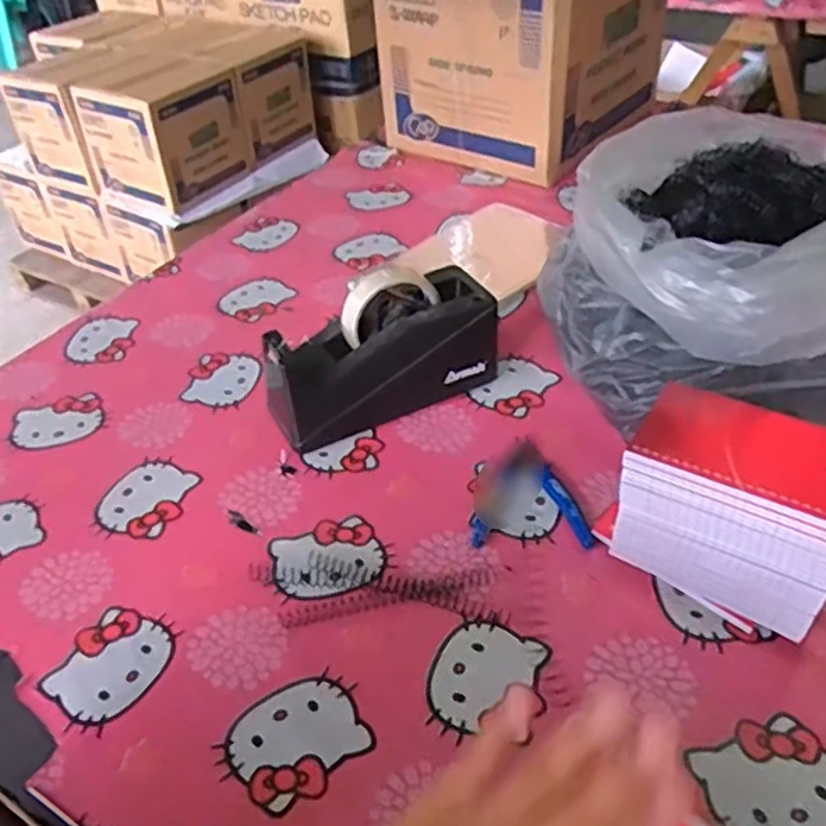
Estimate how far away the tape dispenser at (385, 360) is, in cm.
68.2
